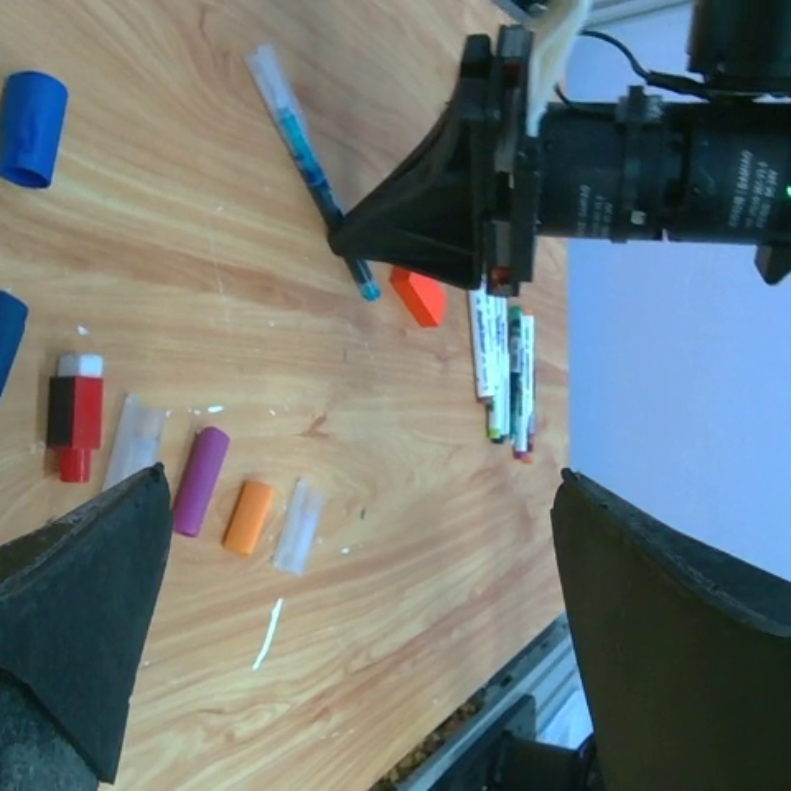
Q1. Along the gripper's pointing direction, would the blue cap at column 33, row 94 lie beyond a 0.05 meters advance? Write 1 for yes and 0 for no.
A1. 1

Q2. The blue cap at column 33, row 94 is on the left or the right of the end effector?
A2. Left.

